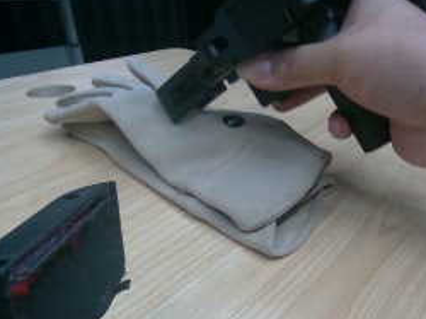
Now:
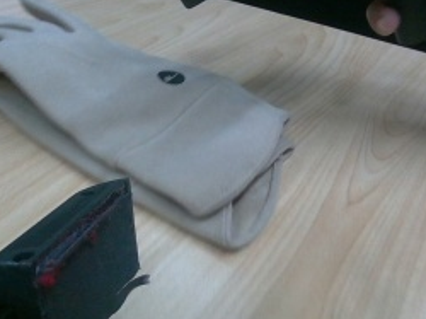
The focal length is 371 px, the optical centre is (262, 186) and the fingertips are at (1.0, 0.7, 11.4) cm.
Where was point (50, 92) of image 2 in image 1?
[141, 134]
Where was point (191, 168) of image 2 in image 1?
[245, 191]
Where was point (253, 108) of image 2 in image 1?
[298, 147]
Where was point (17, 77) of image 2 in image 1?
[120, 122]
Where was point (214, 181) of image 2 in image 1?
[260, 203]
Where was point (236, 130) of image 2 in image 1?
[282, 165]
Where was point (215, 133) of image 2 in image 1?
[266, 167]
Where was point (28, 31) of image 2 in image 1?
[129, 90]
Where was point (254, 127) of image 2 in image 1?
[298, 163]
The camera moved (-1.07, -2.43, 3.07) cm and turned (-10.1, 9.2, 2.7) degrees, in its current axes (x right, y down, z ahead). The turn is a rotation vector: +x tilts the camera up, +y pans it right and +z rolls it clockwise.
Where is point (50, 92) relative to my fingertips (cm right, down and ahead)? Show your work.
In image 1: (141, 134)
Lens distortion: small
With the camera's turn undone = (141, 134) rotated by (10.1, -9.2, -2.7) degrees = (59, 66)
Parallax in y = 66 - 92 = -26 px
Pixels from centre = 66 - 186 = -120 px
Depth = (focal length · move down - pixels from centre · move ahead) / parallax = (371 · (-2.43) - (-120) · 3.07) / (-26) = (-901.53 - (-368.4)) / (-26) = -533.13 / (-26) = 20.5 cm
Right of the camera = (x - centre x) · depth / focal length = (50 - 262) · 20.5 / 371 = -11.7 cm
Down from the camera = (y - centre y) · depth / focal length = (92 - 186) · 20.5 / 371 = -5.2 cm
From the fingertips = (right, down, depth) - fingertips = (-11.7, -5.2, 20.5) - (1.0, 0.7, 11.4) = (-12.7, -5.9, 9.1) cm
If I closed now, would that point be between the fingertips? no
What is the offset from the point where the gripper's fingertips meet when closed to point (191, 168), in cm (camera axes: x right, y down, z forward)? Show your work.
In image 1: (245, 191)
Lens distortion: small
With the camera's turn undone = (245, 191) rotated by (10.1, -9.2, -2.7) degrees = (182, 127)
Parallax in y = 127 - 168 = -41 px
Pixels from centre = 127 - 186 = -59 px
Depth = (focal length · move down - pixels from centre · move ahead) / parallax = (371 · (-2.43) - (-59) · 3.07) / (-41) = (-901.53 - (-181.13)) / (-41) = -720.4 / (-41) = 17.6 cm
Right of the camera = (x - centre x) · depth / focal length = (191 - 262) · 17.6 / 371 = -3.4 cm
Down from the camera = (y - centre y) · depth / focal length = (168 - 186) · 17.6 / 371 = -0.9 cm
From the fingertips = (right, down, depth) - fingertips = (-3.4, -0.9, 17.6) - (1.0, 0.7, 11.4) = (-4.4, -1.6, 6.2) cm
If I closed now, would that point be between the fingertips? no
